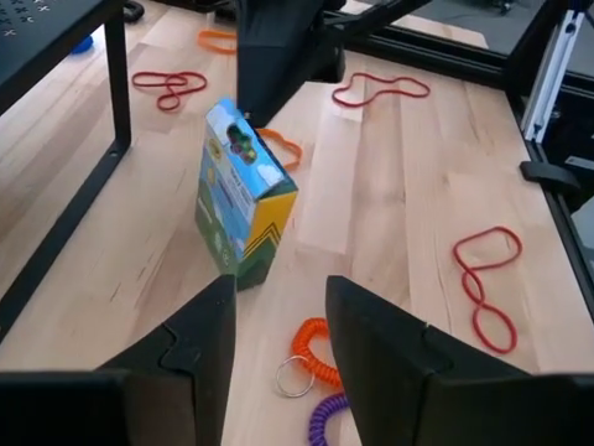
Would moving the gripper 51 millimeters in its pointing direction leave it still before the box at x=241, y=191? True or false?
true

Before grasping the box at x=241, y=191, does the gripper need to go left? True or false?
true

